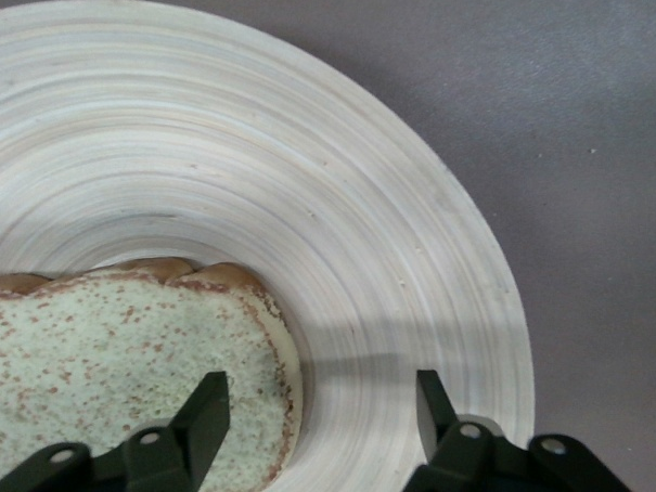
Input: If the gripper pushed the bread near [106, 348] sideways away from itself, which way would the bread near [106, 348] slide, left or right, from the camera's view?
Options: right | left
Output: left
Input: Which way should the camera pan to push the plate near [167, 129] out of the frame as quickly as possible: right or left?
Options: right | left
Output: right
